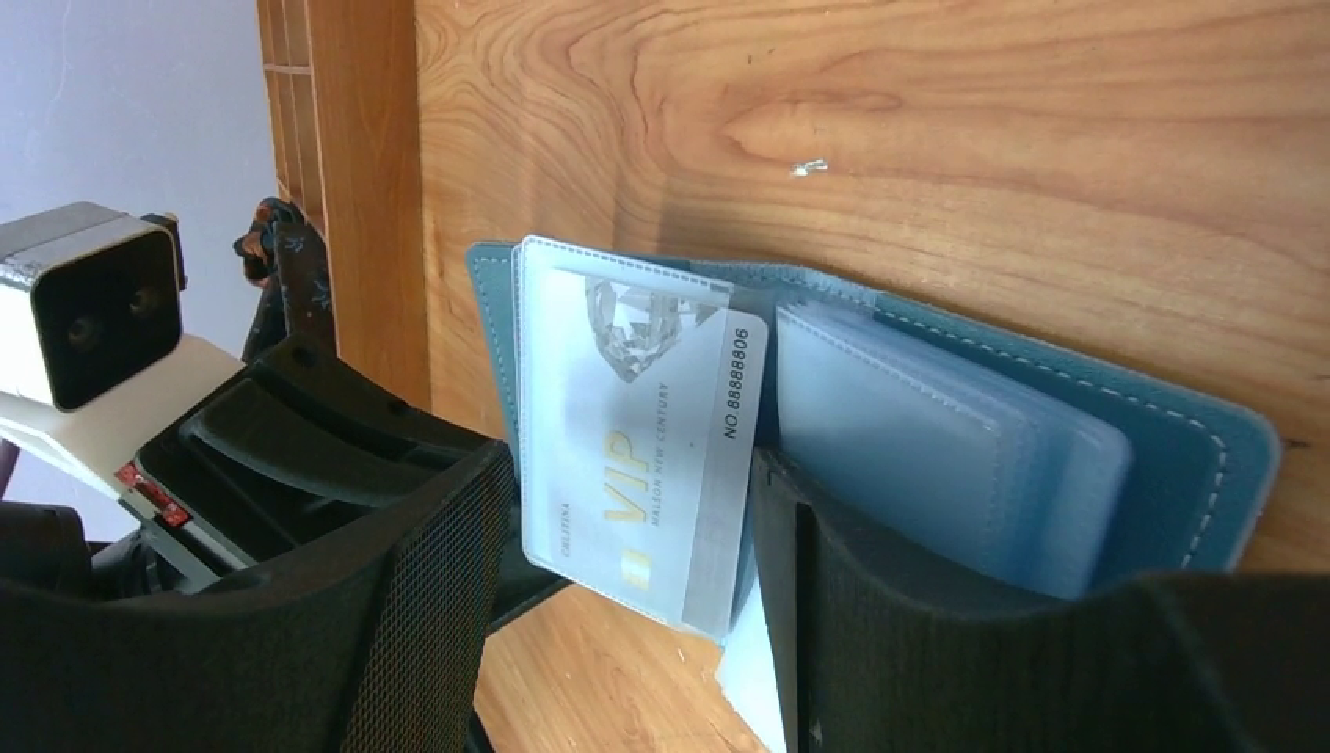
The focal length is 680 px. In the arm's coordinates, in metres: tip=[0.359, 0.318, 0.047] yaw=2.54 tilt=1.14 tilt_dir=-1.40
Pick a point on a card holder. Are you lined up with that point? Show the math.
Card holder: pixel (1199, 479)
Spot straight below the gripper: (664, 455)
Offset right in the picture ≈ 0.094 m
Offset up in the picture ≈ 0.017 m (measured in the arm's xy plane; from this camera angle, the point appears below the landing spot)
Picture right, in the arm's axes = (cos(yaw), sin(yaw)) = (cos(2.54), sin(2.54)) = (-0.824, 0.566)
Picture up, in the arm's axes = (-sin(yaw), cos(yaw)) = (-0.566, -0.824)
Move = offset right × picture right + offset up × picture up = 0.094 × (-0.824, 0.566) + 0.017 × (-0.566, -0.824) = (-0.087, 0.039) m
Target = tip + move = (0.359, 0.318) + (-0.087, 0.039) = (0.272, 0.357) m
Length of the move = √((-0.087)² + 0.039²) = 0.095 m
Lined up (within 0.02 m)? 0.095 ≥ 0.02, so no
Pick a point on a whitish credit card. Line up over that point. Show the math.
Whitish credit card: pixel (639, 356)
Spot straight below the gripper: (664, 455)
Offset right in the picture ≈ -0.002 m
Offset up in the picture ≈ 0.023 m
Picture right, in the arm's axes = (cos(yaw), sin(yaw)) = (cos(2.54), sin(2.54)) = (-0.824, 0.566)
Picture up, in the arm's axes = (-sin(yaw), cos(yaw)) = (-0.566, -0.824)
Move = offset right × picture right + offset up × picture up = -0.002 × (-0.824, 0.566) + 0.023 × (-0.566, -0.824) = (-0.011, -0.020) m
Target = tip + move = (0.359, 0.318) + (-0.011, -0.020) = (0.348, 0.298) m
Length of the move = √((-0.011)² + (-0.020)²) = 0.023 m
Lined up to begin with (within 0.02 m)? 0.023 ≥ 0.02, so no
